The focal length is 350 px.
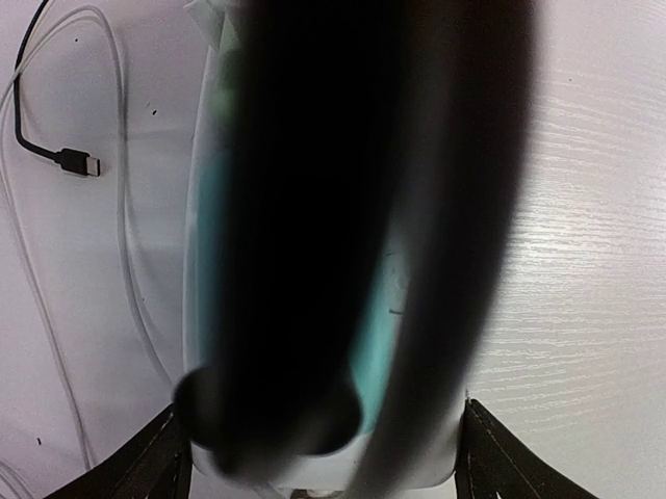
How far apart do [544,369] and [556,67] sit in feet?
0.411

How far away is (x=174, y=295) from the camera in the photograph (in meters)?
0.124

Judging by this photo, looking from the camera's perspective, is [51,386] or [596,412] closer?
[596,412]

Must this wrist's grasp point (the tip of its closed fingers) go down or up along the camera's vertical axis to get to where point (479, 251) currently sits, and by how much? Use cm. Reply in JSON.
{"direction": "up", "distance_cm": 5.0}

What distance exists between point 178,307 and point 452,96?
12.8 centimetres

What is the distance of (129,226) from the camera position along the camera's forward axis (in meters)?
0.129

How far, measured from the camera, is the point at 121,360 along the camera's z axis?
0.409 feet

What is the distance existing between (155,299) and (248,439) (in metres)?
0.067

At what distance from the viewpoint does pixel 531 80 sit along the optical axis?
11.7cm

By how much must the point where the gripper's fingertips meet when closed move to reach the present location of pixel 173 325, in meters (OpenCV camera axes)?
(-0.056, -0.022, 0.030)

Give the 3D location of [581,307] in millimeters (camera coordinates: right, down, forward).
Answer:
(99, 24, 109)

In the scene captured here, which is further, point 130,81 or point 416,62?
point 130,81

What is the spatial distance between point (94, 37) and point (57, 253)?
0.117m

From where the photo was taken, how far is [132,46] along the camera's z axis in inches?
5.42

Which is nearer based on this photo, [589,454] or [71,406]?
[589,454]

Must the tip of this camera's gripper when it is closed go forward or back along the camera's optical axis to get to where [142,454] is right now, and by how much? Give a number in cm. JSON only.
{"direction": "back", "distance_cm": 3.3}

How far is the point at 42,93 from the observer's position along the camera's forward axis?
0.143 meters

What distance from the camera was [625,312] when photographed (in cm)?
10.6

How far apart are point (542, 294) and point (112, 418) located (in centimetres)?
18.2

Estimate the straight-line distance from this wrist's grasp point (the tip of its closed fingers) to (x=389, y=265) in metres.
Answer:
0.052

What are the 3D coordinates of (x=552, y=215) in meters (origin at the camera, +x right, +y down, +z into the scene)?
(0.086, -0.010, 0.113)

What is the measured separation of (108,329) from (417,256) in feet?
0.409

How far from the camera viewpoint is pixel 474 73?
4.64 inches

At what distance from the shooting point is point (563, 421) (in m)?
0.105

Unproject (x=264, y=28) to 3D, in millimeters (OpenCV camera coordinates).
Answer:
(-22, -81, 116)
